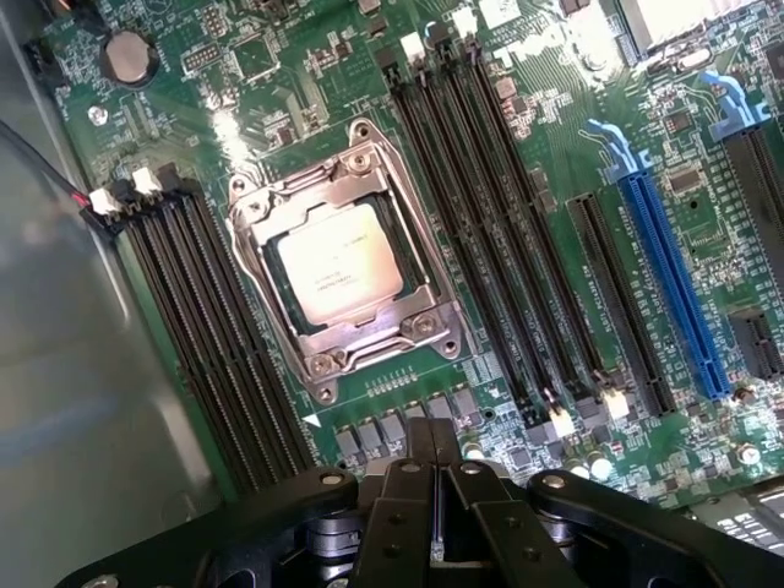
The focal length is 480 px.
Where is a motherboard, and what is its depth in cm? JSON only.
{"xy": [488, 214], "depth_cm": 18.7}
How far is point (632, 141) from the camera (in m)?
0.182
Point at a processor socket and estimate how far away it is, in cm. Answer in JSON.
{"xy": [336, 248], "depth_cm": 19.1}
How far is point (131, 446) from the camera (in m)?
0.182
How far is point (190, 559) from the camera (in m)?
0.075
